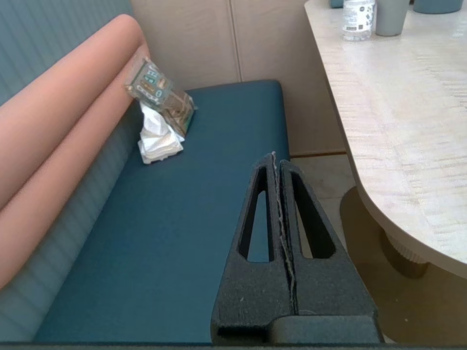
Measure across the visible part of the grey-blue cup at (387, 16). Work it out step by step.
True size ≈ 6.5 cm
Edge pixels: (376, 16), (405, 18)
Size in pixels = √((405 - 376)² + (18 - 16)²) = 29 px
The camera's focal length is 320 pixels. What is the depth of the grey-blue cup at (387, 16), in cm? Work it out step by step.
Distance from the camera = focal length · true size / size in pixels = 320 · 6.5 / 29 = 71.7 cm
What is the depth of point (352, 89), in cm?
56.5
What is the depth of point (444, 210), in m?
0.330
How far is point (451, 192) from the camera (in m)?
0.349
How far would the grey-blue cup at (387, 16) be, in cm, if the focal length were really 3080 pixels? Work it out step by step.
Distance from the camera = focal length · true size / size in pixels = 3080 · 6.5 / 29 = 690.3 cm
